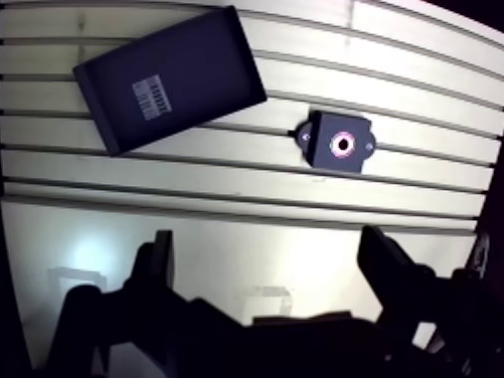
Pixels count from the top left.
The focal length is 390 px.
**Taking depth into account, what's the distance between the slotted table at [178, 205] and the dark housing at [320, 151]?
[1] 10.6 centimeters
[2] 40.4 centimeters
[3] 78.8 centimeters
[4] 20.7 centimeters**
[4]

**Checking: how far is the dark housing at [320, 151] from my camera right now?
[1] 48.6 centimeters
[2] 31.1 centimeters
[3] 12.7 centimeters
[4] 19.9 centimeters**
[1]

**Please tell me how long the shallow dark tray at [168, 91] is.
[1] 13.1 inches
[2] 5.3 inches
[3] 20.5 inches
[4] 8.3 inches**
[4]

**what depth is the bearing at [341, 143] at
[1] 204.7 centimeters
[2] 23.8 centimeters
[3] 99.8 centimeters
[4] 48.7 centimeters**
[4]

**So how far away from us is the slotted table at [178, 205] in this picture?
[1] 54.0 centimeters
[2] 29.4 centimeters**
[1]

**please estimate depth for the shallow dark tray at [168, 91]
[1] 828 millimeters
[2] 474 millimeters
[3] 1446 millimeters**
[2]

